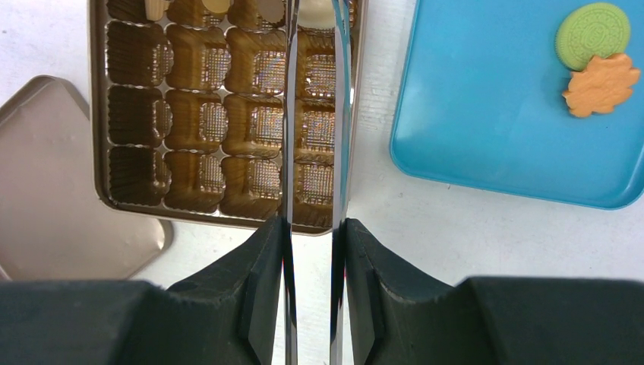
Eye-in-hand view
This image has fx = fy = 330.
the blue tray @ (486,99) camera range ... 24.7 cm
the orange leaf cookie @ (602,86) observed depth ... 22.0 cm
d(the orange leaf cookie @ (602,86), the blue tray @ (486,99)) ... 7.1 cm
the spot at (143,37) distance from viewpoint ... 24.7 cm
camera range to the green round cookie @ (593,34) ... 22.3 cm
